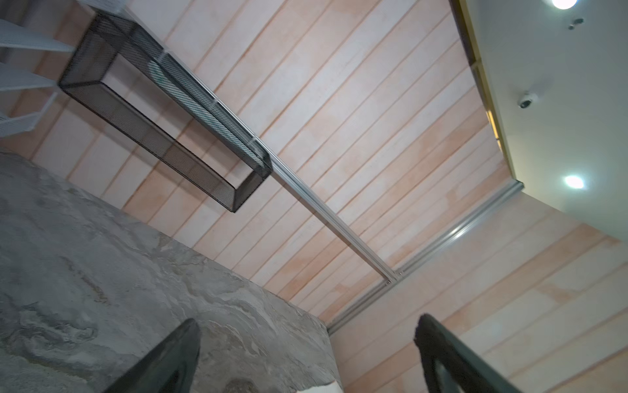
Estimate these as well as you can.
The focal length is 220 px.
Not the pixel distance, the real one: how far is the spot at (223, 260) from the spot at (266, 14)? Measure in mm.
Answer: My estimate is 643 millimeters.
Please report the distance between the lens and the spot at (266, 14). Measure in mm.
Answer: 473 millimeters, roughly.
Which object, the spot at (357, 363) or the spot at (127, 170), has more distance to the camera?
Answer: The spot at (357, 363) is further away.
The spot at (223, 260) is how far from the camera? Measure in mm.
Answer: It's roughly 731 millimeters from the lens.
